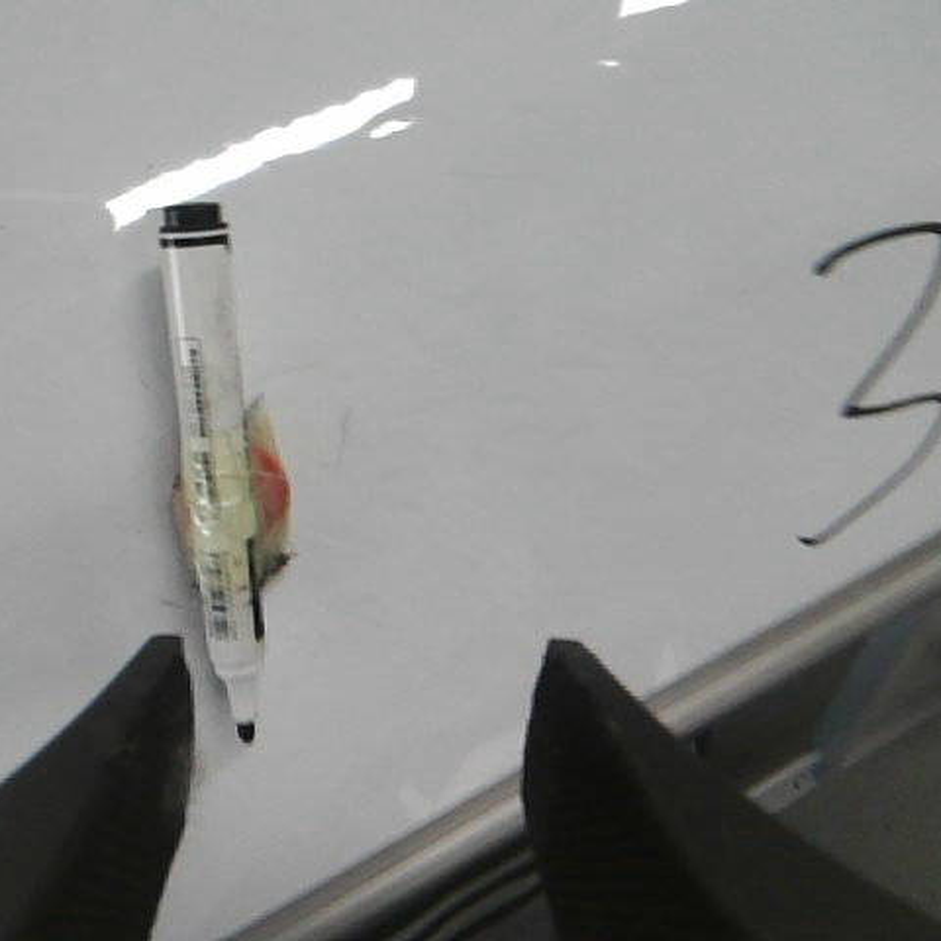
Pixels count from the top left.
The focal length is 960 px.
Query: Quick one: lateral offset from the jaws to the marker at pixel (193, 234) (mm)?
Result: left: 34 millimetres
Query: I'd like the distance from the camera to the marker. (in mm)
Result: 206 millimetres
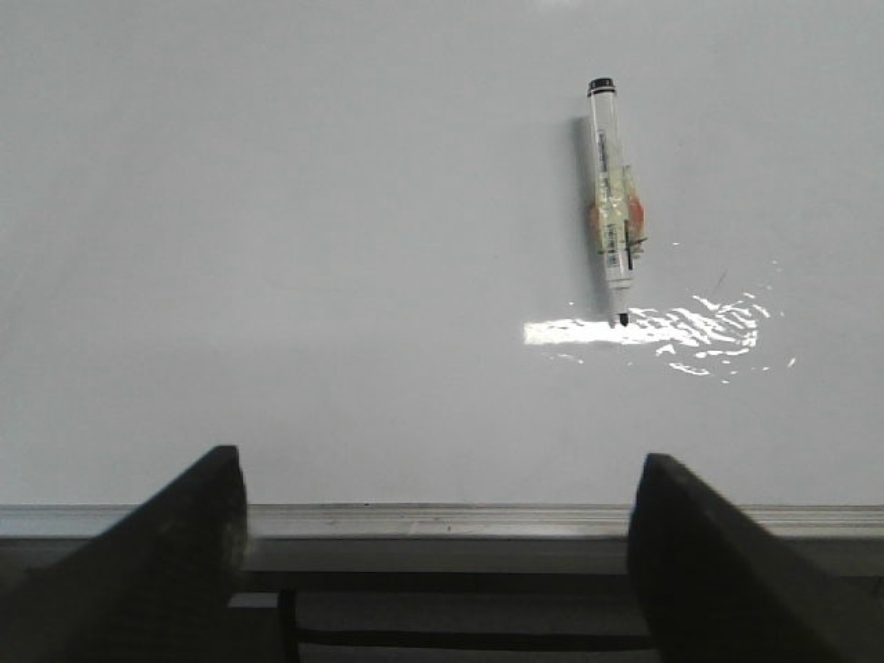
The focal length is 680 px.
Query: Quick one: lateral offset from the jaws to the marker (mm)?
Result: right: 100 millimetres
Query: I'd like the distance from the camera to the marker. (in mm)
Result: 372 millimetres
